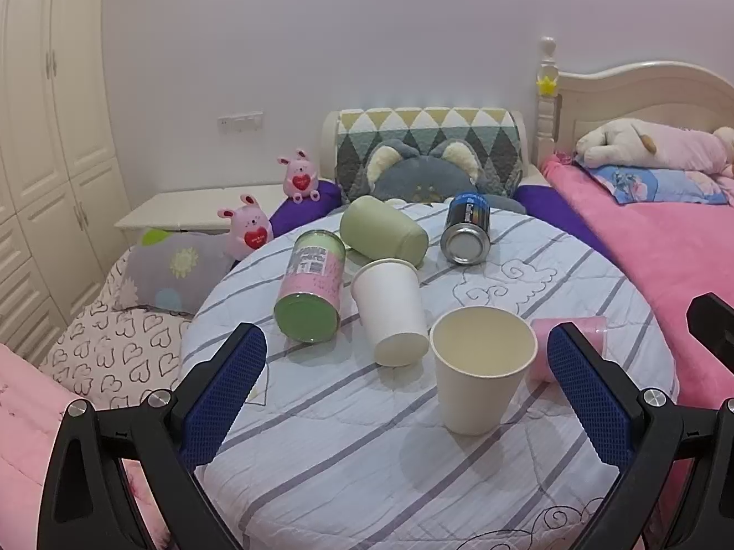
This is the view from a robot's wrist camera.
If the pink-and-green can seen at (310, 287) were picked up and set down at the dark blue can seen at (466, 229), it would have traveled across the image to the right.
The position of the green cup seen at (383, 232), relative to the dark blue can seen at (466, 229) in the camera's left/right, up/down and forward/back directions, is 103 mm left, 3 mm down and 5 mm forward.
